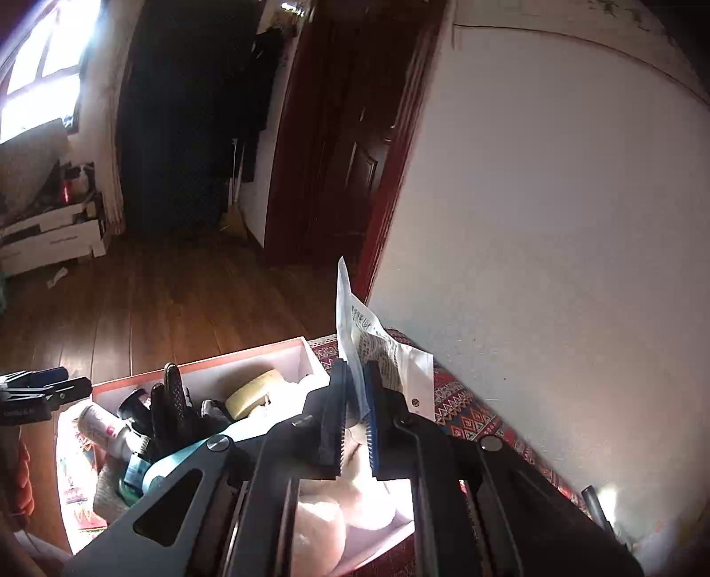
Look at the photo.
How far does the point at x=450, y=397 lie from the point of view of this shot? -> About 0.53 m.
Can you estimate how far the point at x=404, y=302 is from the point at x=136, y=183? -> They're about 1.92 m apart.
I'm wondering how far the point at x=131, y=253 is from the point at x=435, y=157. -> Around 1.85 m, point to point.
